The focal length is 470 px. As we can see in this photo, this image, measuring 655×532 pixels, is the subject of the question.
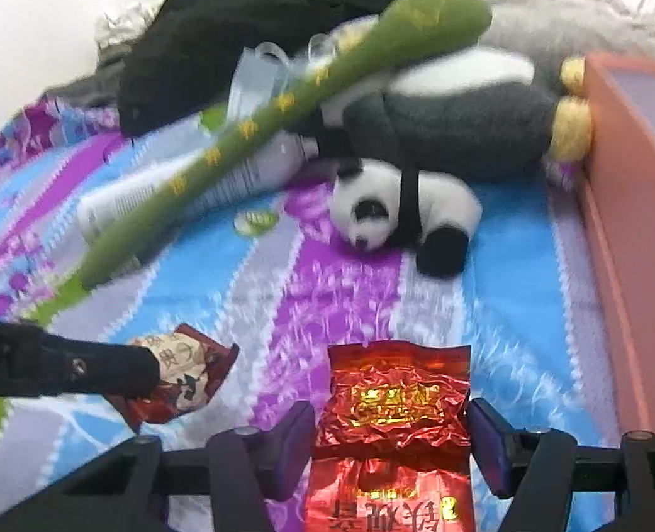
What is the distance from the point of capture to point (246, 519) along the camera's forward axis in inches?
2.44

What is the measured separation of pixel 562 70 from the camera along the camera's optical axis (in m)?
0.369

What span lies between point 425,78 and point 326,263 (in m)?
0.181

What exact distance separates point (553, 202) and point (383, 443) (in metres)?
0.299

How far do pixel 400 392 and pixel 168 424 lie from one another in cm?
16.0

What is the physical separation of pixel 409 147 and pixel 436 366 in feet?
0.874

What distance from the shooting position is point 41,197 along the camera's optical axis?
0.557m

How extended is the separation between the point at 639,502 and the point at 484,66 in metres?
0.375

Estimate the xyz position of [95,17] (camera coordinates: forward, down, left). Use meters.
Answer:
(1.601, -1.054, 1.009)

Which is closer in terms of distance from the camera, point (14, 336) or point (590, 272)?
point (14, 336)

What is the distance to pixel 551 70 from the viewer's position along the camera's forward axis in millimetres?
376

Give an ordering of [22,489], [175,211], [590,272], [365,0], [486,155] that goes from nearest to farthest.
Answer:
[22,489], [590,272], [486,155], [175,211], [365,0]

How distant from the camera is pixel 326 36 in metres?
0.619

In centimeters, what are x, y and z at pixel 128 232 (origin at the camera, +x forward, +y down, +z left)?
(37.3, -3.0, 17.0)

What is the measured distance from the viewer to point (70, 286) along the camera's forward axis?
37.7cm

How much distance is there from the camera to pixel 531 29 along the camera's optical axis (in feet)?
1.790

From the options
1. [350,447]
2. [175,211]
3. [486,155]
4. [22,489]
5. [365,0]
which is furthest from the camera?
[365,0]

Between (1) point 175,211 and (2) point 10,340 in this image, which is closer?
(2) point 10,340

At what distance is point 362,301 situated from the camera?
291 millimetres

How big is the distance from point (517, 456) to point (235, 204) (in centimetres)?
37.2

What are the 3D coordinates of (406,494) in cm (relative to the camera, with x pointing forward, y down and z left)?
(11.7, 6.3, -2.1)

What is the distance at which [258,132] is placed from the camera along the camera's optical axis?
14.95 inches

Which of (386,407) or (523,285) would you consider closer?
(386,407)
